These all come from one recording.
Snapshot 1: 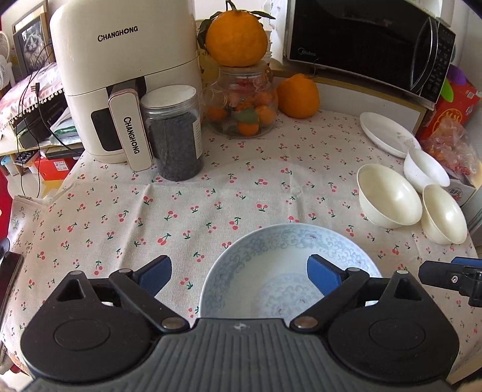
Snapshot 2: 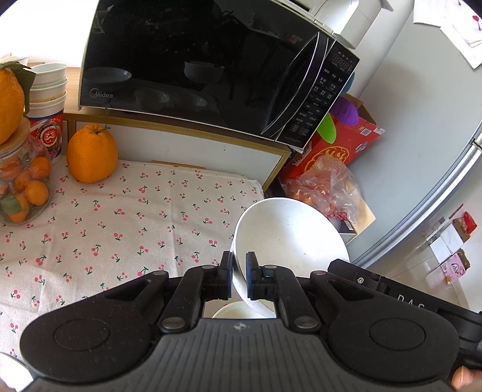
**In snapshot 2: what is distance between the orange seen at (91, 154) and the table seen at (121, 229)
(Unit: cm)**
10.9

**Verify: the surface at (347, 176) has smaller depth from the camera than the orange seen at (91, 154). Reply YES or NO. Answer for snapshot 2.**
NO

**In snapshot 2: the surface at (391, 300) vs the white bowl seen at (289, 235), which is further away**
white bowl seen at (289, 235)

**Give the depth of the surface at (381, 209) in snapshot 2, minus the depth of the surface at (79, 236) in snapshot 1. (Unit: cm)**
35.6

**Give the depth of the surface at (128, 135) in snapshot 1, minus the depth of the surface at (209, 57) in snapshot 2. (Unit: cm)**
-3.6

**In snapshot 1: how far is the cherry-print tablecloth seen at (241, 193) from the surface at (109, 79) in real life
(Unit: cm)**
21.1

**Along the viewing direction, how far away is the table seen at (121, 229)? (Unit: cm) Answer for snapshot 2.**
26.6

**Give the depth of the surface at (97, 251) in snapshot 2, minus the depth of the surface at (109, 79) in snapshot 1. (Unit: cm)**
3.4

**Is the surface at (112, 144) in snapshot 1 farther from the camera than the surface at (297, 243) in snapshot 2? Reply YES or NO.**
YES

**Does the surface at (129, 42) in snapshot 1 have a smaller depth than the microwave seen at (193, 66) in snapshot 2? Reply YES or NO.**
YES

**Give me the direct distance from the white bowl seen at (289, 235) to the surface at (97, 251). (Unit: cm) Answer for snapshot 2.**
22.2

